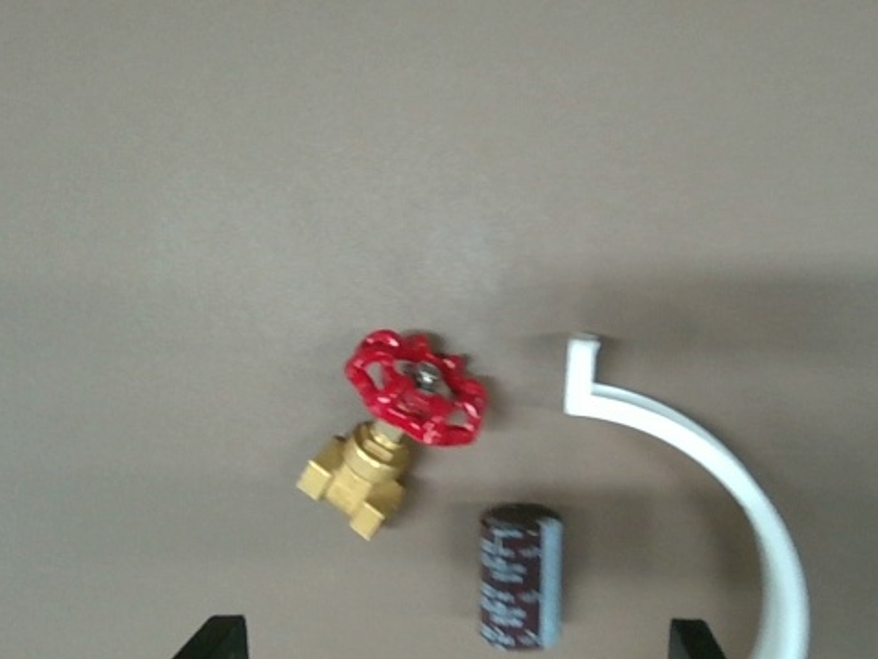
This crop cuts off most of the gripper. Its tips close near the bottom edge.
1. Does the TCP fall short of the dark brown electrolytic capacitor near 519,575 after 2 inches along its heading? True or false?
True
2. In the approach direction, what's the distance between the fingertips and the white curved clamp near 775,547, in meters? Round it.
Approximately 0.08 meters
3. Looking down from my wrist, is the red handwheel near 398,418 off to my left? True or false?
True
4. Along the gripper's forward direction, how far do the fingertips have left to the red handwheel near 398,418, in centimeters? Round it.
Approximately 7 centimeters
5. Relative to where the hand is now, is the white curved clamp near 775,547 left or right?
Right
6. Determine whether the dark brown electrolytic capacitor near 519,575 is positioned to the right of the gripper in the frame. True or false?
True
